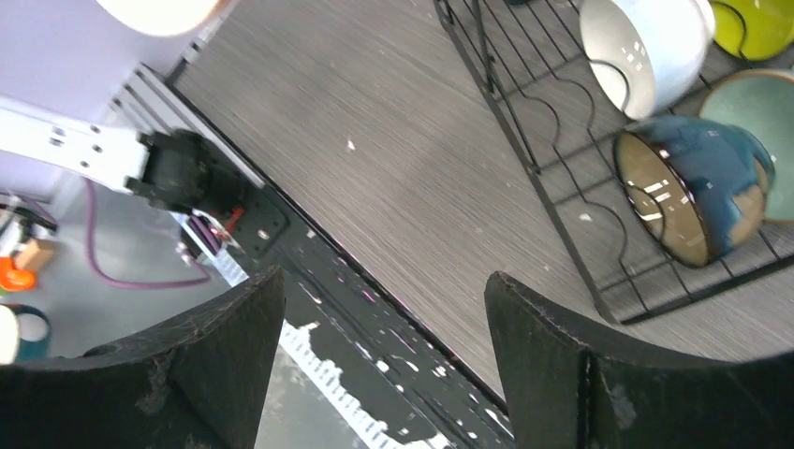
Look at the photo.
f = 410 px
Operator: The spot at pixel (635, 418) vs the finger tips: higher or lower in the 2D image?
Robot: lower
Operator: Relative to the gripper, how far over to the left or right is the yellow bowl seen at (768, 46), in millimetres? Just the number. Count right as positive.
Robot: +324
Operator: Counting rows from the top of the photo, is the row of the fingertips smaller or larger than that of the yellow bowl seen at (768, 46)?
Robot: larger
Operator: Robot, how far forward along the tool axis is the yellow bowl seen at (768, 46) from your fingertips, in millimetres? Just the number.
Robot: 257
